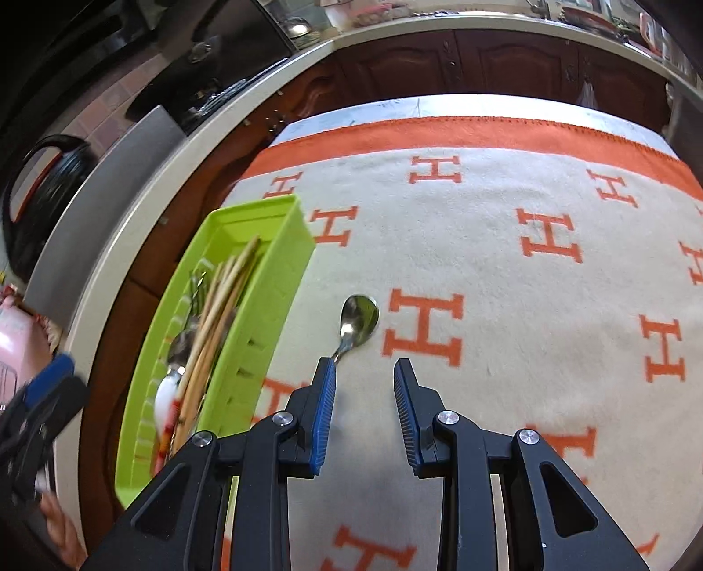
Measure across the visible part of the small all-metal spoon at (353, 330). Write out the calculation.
Physical size ~ 1.9 cm
Edge pixels: (340, 327), (370, 334)
Size in pixels = sqrt((370 - 340)**2 + (334 - 327)**2) = 31 px
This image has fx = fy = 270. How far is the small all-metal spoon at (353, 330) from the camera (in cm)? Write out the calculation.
Distance from the camera = focal length * physical size / size in pixels = 270 * 1.9 / 31 = 16.5 cm
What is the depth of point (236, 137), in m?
0.370
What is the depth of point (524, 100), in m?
0.247
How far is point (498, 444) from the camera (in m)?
0.069
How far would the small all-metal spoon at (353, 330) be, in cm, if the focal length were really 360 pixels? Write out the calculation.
Distance from the camera = focal length * physical size / size in pixels = 360 * 1.9 / 31 = 22.1 cm
